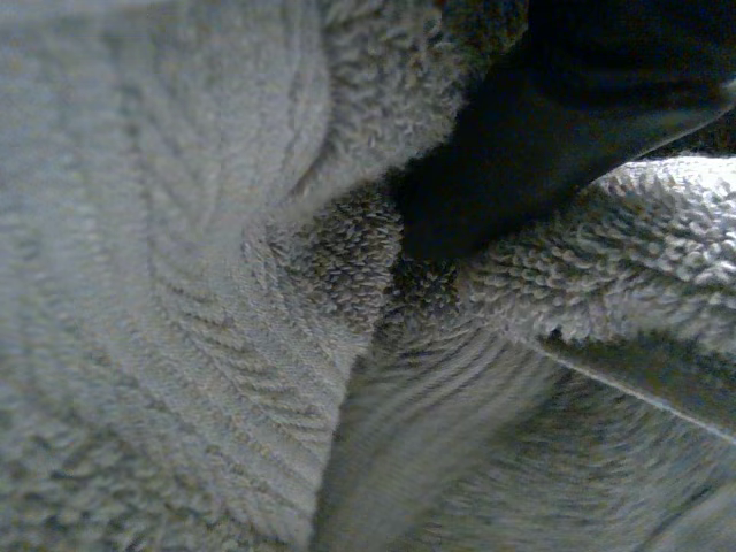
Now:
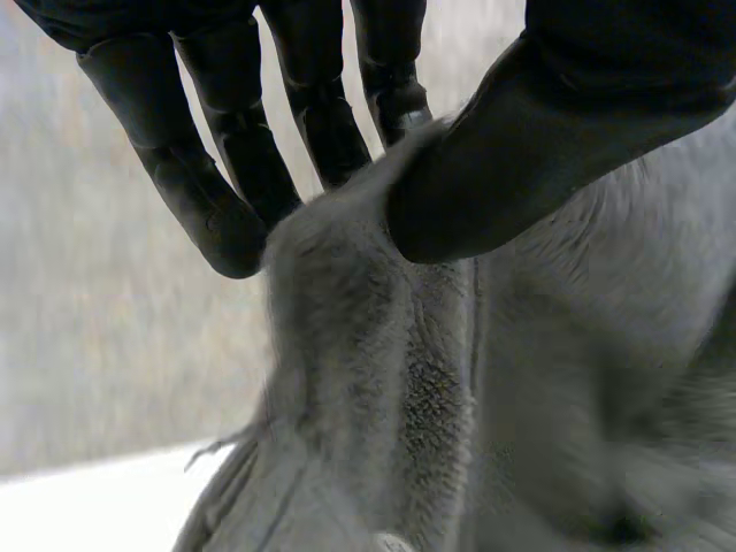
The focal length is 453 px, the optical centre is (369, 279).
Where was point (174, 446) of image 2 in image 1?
out of view
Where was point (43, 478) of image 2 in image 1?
out of view
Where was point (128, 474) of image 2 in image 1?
out of view
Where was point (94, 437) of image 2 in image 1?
out of view
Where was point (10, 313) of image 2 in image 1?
out of view
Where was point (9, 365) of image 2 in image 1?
out of view
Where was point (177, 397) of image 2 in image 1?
out of view
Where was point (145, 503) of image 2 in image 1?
out of view
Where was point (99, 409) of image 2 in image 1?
out of view
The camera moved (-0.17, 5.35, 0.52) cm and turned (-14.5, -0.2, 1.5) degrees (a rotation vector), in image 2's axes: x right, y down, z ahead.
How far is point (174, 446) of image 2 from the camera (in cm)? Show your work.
In image 1: out of view, so can't triangulate
Depth by eye ≈ 61.8 cm
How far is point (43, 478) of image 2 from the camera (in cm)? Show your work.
In image 1: out of view, so can't triangulate
Depth by eye ≈ 56.0 cm
